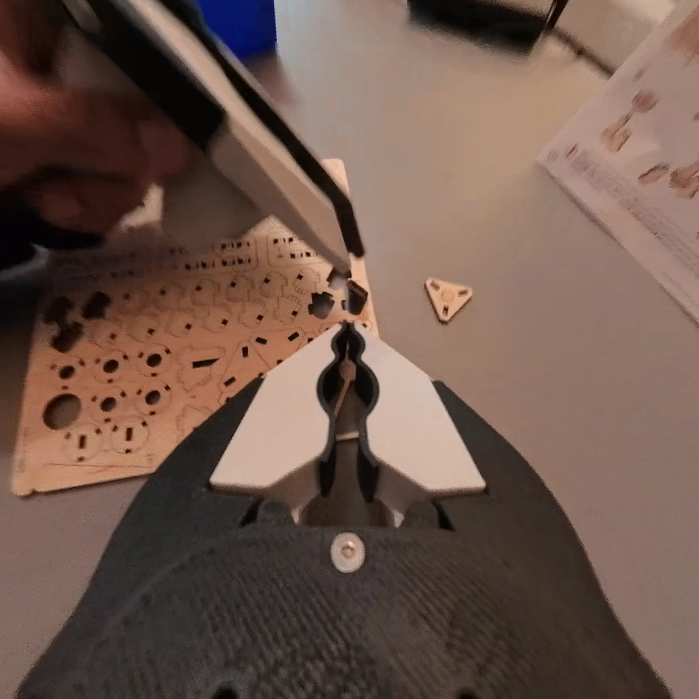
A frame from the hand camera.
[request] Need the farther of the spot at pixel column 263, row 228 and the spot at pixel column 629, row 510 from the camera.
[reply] That's the spot at pixel column 263, row 228.
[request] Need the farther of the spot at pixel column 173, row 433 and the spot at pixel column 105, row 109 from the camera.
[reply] That's the spot at pixel column 173, row 433.
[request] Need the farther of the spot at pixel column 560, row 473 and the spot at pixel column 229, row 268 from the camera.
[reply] That's the spot at pixel column 229, row 268.
